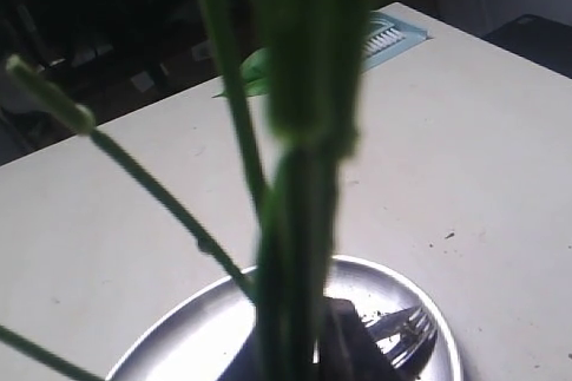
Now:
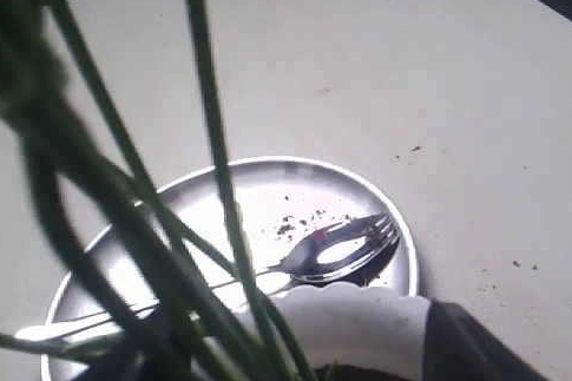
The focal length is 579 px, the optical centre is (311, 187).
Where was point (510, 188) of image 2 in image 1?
[555, 270]
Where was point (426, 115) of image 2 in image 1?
[457, 199]
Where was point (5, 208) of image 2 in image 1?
[38, 329]
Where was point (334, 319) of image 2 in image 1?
out of view
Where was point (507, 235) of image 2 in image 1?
[558, 323]
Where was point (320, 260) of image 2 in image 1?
hidden
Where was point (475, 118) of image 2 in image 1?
[510, 198]
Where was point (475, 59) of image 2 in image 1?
[504, 139]
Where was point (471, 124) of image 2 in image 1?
[506, 205]
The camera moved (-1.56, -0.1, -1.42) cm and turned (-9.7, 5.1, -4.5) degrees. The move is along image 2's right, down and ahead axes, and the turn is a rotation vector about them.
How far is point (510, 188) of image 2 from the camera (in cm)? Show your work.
Same point in image 1: (555, 270)
Lens distortion: small
With the camera's turn undone = (555, 270) rotated by (9.7, -5.1, 4.5) degrees = (491, 186)
Shift in x = 491 - 510 = -19 px
Pixels from centre = 491 - 311 = 180 px
Depth = (focal length × move right - pixels from centre × move ahead) / shift = (579 × (-1.56) - 180 × (-1.42)) / (-19) = (-903.24 - (-255.6)) / (-19) = -647.64 / (-19) = 34.1 cm
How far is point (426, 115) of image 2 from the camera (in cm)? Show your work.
Same point in image 1: (457, 199)
Lens distortion: small
With the camera's turn undone = (457, 199) rotated by (9.7, -5.1, 4.5) degrees = (407, 110)
Shift in x = 407 - 426 = -19 px
Pixels from centre = 407 - 311 = 96 px
Depth = (focal length × move right - pixels from centre × move ahead) / shift = (579 × (-1.56) - 96 × (-1.42)) / (-19) = (-903.24 - (-136.32)) / (-19) = -766.92 / (-19) = 40.4 cm
